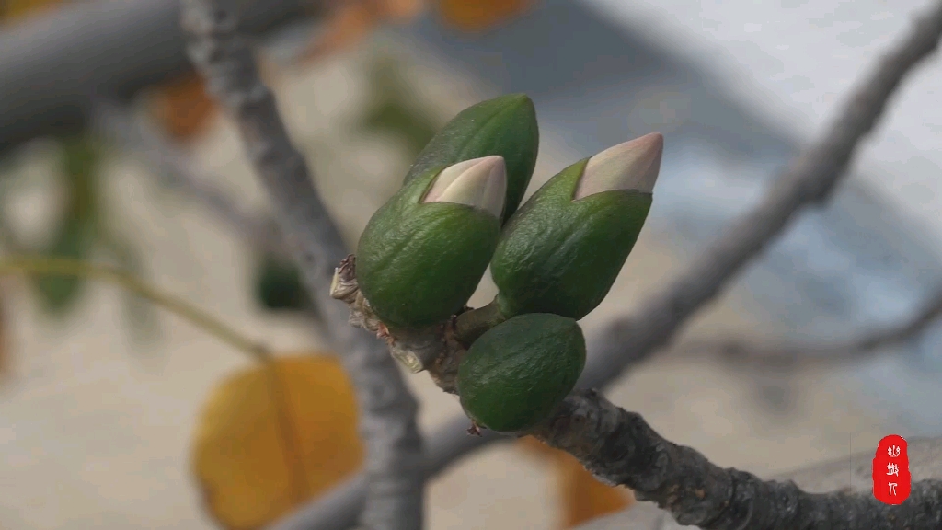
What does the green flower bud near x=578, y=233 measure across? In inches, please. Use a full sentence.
The true width of the green flower bud near x=578, y=233 is 0.8 in.
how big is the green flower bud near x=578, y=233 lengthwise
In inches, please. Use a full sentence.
The span of the green flower bud near x=578, y=233 along its longest direction is 1.7 in.
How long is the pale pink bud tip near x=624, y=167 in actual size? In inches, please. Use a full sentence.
Tip to tip, the pale pink bud tip near x=624, y=167 measures about 0.7 in.
